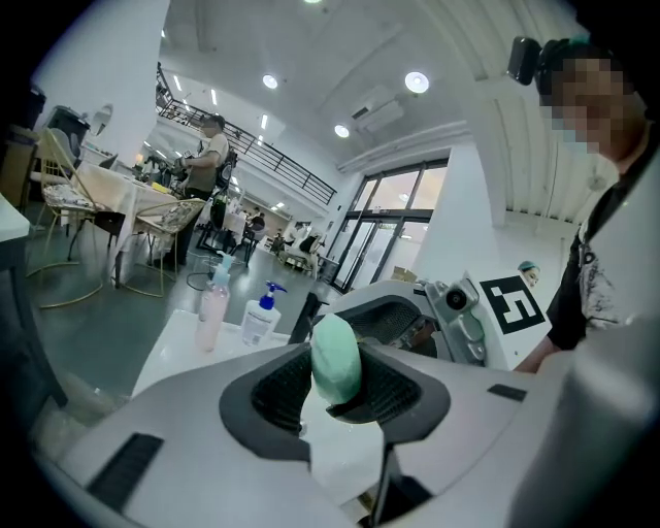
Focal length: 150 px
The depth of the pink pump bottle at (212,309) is 23.2 centimeters.
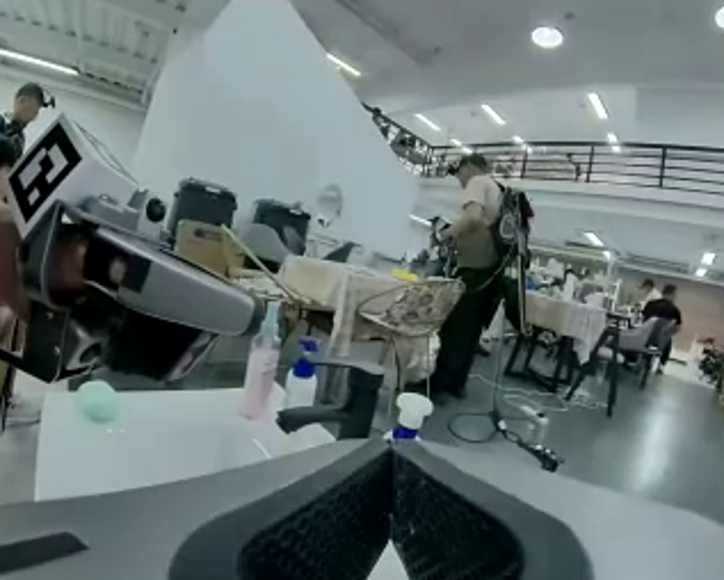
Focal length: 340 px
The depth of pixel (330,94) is 412.6 centimeters.
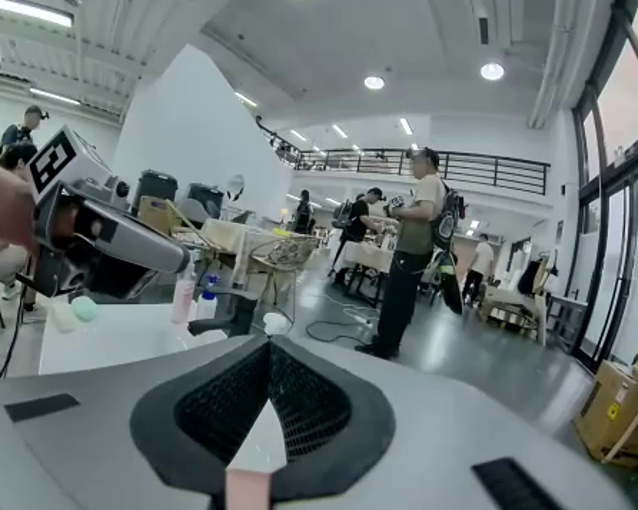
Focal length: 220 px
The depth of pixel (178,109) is 240.5 centimeters.
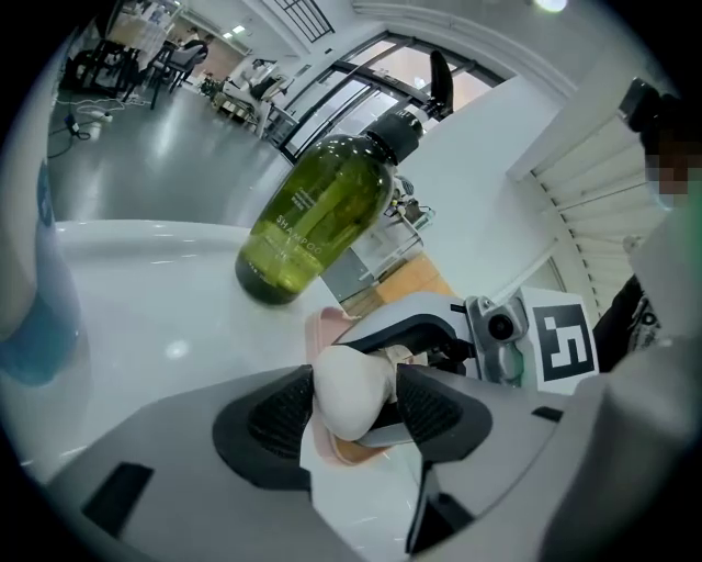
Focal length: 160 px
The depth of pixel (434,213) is 140.2 centimeters.
